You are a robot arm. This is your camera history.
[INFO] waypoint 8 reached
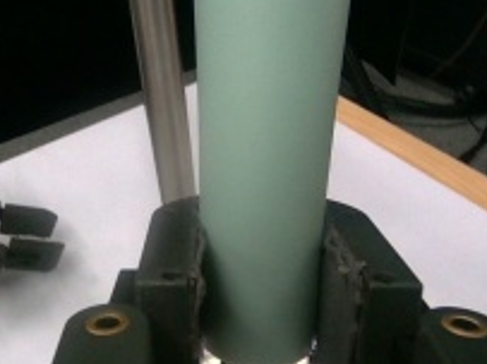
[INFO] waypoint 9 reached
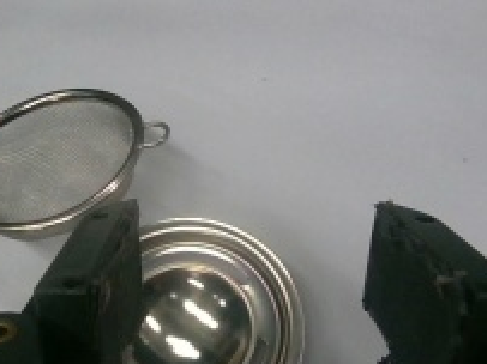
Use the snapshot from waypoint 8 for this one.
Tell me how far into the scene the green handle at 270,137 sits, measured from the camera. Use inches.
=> Around 3.2 inches
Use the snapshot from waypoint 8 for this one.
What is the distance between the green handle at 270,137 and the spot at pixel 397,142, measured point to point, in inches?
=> Around 19.1 inches
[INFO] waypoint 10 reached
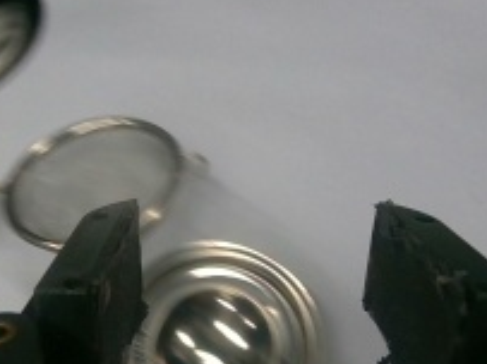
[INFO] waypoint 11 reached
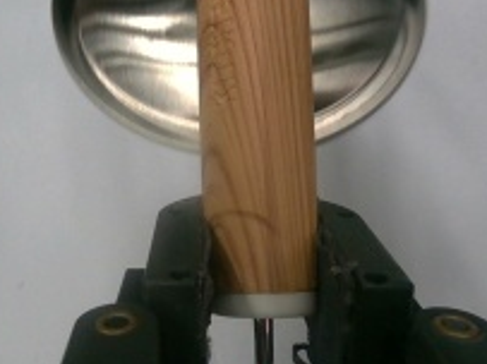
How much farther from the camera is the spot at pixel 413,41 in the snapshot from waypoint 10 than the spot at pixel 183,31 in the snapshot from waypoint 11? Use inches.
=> 3.5 inches
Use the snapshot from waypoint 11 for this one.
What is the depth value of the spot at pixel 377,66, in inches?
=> Around 7.9 inches
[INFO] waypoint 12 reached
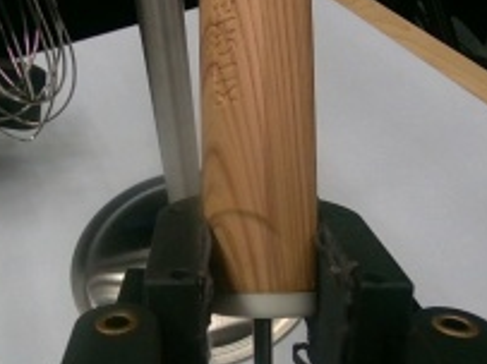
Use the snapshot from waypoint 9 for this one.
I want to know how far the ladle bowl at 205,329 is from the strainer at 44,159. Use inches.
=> Around 3.5 inches
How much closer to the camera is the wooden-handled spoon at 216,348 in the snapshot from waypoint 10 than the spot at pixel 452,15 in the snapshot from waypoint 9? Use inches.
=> 3.6 inches
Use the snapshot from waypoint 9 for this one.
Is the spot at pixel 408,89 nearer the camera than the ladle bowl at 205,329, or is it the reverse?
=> The ladle bowl at 205,329
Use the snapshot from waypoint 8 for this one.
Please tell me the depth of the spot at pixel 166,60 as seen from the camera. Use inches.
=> Around 8.3 inches
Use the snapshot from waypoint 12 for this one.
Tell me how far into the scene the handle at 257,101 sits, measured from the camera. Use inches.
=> Around 3.8 inches
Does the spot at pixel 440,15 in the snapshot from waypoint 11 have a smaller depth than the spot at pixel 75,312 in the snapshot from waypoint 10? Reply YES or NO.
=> NO
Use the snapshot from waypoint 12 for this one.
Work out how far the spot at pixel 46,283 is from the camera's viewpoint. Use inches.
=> Around 11.8 inches
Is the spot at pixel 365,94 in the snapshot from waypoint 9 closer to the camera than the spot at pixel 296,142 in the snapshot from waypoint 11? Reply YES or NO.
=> NO
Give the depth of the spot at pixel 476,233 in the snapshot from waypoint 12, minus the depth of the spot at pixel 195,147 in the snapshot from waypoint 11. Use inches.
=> 5.5 inches
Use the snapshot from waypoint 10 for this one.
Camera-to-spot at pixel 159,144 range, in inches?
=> Around 9.2 inches
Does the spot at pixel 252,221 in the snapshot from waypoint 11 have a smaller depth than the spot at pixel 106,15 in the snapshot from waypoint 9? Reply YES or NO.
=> YES
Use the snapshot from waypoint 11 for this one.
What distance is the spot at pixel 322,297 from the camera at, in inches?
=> Around 3.5 inches
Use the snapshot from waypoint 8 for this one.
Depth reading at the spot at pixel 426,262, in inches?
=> Around 15.8 inches
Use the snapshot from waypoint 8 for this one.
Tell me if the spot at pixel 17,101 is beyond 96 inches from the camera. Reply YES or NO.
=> NO
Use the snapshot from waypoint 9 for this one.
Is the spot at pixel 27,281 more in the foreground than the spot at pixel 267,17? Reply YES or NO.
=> YES
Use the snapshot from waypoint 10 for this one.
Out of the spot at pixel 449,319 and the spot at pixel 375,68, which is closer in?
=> The spot at pixel 449,319
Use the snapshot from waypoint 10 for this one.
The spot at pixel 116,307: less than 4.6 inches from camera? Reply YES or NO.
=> YES
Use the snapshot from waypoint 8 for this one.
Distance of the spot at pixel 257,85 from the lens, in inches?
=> Around 3.1 inches
